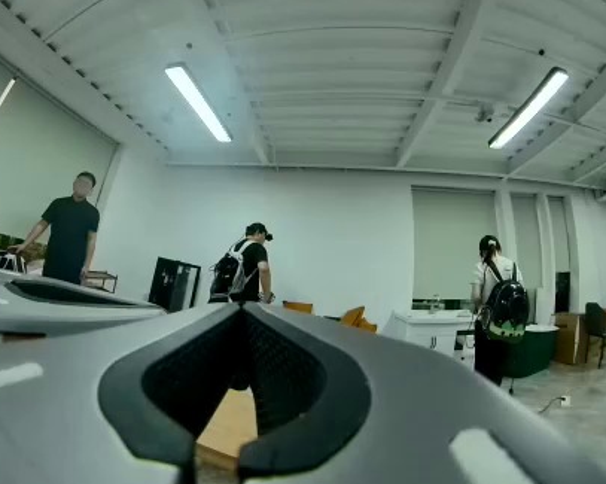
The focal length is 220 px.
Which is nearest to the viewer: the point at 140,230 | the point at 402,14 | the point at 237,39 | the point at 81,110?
the point at 402,14

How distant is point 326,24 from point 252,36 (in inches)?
22.91

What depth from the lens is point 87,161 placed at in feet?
6.50

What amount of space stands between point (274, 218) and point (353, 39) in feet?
7.75

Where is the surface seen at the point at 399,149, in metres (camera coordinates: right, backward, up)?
(1.314, -2.814, 1.144)

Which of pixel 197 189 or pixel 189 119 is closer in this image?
pixel 189 119

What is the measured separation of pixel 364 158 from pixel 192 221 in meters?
2.73

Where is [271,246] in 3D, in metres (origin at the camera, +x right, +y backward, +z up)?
(-0.425, -3.145, -0.068)

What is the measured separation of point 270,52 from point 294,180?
1926mm

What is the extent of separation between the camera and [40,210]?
1508 mm

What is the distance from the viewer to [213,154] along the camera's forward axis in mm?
3262

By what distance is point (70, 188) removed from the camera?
1.84 metres

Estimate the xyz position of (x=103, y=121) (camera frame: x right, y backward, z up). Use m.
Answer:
(-2.485, -1.854, 1.467)

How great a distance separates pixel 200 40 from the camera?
122.9 centimetres

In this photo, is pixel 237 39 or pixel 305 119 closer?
pixel 237 39

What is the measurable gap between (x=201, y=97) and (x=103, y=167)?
213.9cm

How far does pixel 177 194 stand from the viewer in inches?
130.66

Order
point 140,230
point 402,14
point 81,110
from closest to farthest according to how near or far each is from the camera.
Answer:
point 402,14 → point 81,110 → point 140,230

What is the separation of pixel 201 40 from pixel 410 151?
252.3 centimetres

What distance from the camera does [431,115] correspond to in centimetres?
187.7

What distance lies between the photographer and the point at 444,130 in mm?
2377

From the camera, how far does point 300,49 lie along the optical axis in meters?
1.42
